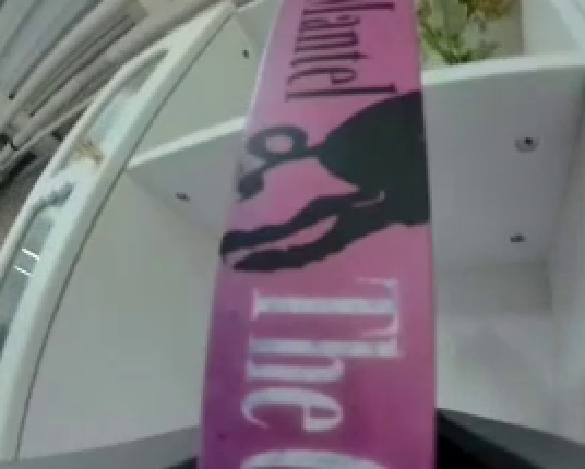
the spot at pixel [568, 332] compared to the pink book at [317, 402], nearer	pink book at [317, 402]
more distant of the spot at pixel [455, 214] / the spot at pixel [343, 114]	spot at pixel [455, 214]
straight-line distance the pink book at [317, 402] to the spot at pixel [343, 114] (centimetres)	6.5
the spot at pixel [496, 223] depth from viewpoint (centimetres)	26.8
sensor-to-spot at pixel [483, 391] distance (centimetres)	26.6
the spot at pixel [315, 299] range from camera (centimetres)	6.3
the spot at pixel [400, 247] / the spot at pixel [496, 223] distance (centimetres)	26.5
